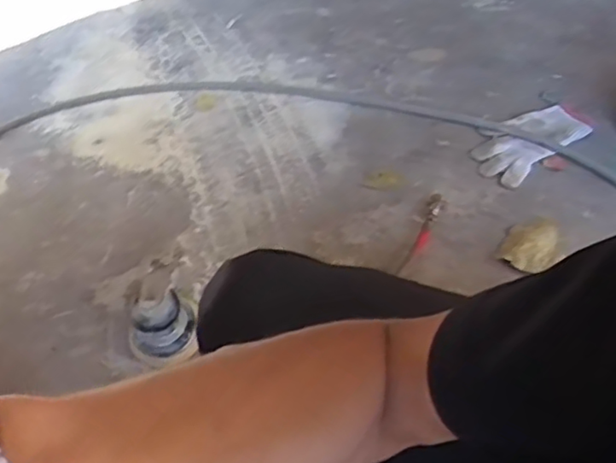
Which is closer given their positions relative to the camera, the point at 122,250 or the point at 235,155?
the point at 122,250

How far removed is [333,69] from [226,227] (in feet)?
1.505

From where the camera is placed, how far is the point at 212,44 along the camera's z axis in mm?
1400

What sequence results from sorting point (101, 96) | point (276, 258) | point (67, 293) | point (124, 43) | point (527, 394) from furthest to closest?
point (124, 43) > point (101, 96) > point (67, 293) > point (276, 258) > point (527, 394)

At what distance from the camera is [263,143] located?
1.205 meters

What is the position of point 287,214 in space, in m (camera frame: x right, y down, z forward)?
(-0.034, -0.028, 1.096)

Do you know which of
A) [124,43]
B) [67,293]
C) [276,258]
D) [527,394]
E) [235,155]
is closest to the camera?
[527,394]

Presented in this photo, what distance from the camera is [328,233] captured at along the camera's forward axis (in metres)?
1.076

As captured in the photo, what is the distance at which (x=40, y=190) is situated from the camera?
1.158m

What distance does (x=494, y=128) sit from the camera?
3.802ft

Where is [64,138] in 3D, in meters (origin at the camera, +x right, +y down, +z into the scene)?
(-0.473, -0.180, 1.252)

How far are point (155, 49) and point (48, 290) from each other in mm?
651

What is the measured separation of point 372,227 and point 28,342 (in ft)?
1.905

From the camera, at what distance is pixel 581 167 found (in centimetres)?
106.8

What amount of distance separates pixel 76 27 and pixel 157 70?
27.7 centimetres

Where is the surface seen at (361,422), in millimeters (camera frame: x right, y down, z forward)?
(27, 98, 331)

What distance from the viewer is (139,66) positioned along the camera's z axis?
1.336m

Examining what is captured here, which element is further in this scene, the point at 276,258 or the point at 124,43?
the point at 124,43

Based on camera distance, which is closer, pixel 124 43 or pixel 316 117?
pixel 316 117

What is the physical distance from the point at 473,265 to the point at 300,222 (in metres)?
0.290

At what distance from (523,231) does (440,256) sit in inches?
5.27

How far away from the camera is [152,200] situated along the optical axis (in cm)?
113.8

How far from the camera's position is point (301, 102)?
1263 millimetres
